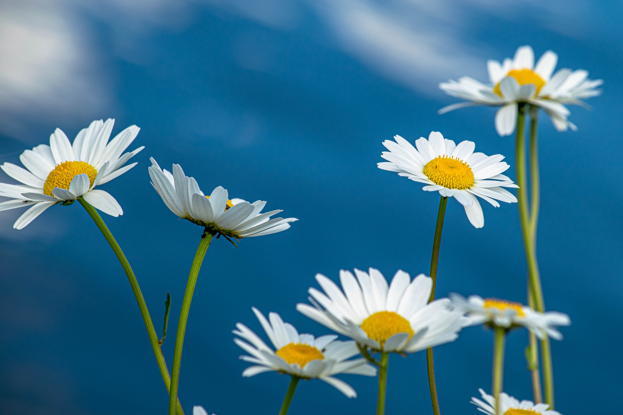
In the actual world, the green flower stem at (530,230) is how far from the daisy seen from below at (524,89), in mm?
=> It's about 47mm.
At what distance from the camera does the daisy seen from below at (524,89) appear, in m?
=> It's about 0.243m away.
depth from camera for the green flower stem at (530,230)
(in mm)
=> 241mm, roughly.
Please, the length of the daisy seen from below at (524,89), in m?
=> Roughly 0.055m at its longest.
